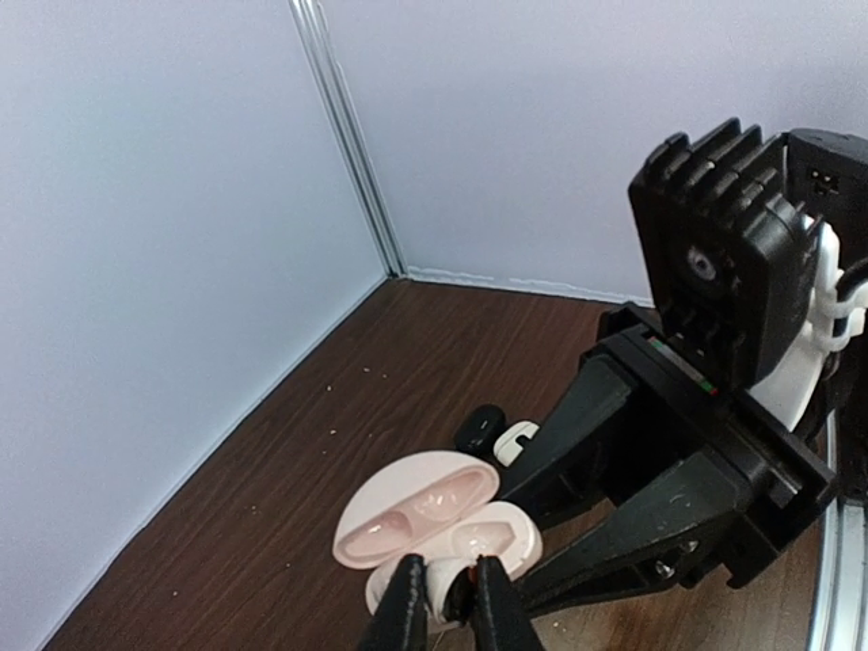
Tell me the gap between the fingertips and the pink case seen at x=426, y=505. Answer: The gap is 2.1 centimetres.
